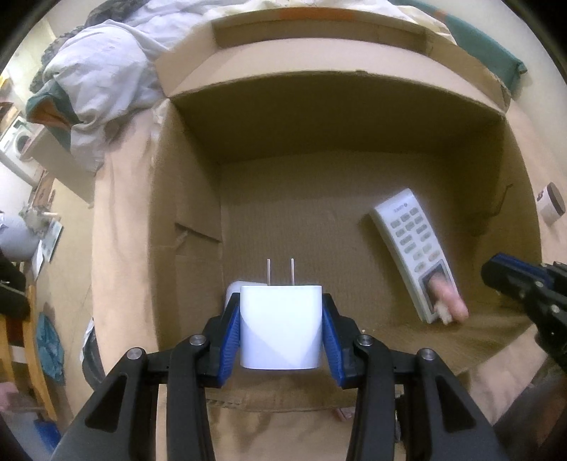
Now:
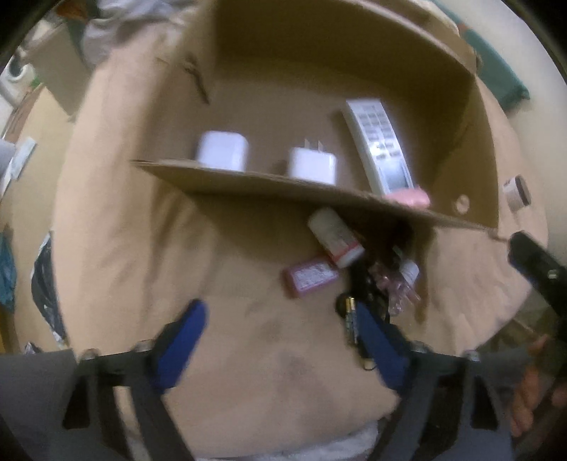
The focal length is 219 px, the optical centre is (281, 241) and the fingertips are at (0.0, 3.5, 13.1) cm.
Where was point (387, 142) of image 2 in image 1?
[425, 245]
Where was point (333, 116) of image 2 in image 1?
[361, 223]
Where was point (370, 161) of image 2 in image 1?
[410, 277]
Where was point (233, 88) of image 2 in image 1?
[243, 213]
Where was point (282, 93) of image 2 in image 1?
[299, 209]
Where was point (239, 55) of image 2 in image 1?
[238, 163]
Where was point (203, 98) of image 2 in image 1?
[213, 240]
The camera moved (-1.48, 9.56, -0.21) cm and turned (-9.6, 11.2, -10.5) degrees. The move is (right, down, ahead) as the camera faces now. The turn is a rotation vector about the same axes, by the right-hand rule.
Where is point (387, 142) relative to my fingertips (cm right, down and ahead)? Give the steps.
In image 1: (425, 245)
Lens distortion: too large to triangulate
Depth ≈ 18.9 cm
Right of the camera ≈ 10.9 cm
Down from the camera ≈ -10.1 cm
From the fingertips = (right, down, depth) - fingertips = (10.9, -10.1, 18.9) - (0.0, 3.5, 13.1) = (10.9, -13.6, 5.8) cm
Would the fingertips close on that exact spot? no
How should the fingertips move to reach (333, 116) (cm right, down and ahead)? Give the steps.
In image 1: (361, 223)
Lens distortion: too large to triangulate
Depth ≈ 20.0 cm
Right of the camera ≈ 5.5 cm
Down from the camera ≈ -13.2 cm
From the fingertips = (right, down, depth) - fingertips = (5.5, -13.2, 20.0) - (0.0, 3.5, 13.1) = (5.5, -16.7, 6.9) cm
Would the fingertips close on that exact spot? no
